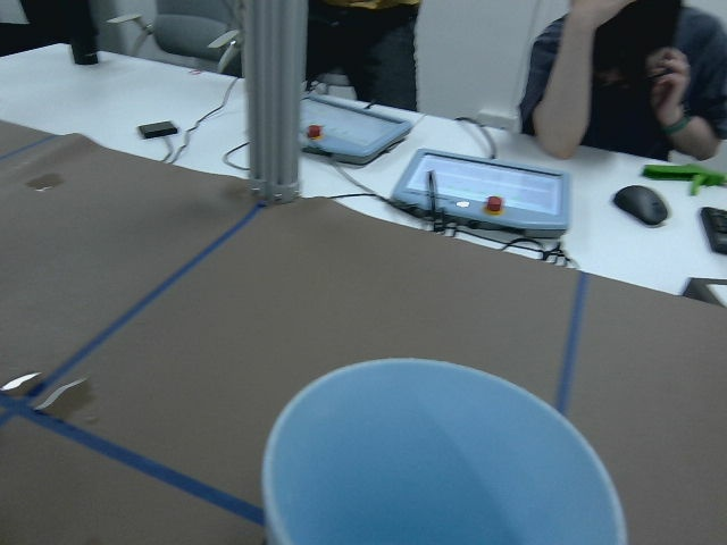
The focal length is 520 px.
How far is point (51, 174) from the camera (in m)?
0.714
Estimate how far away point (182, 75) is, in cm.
144.3
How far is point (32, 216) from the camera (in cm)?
62.5
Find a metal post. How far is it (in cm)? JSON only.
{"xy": [274, 101], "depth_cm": 60.6}
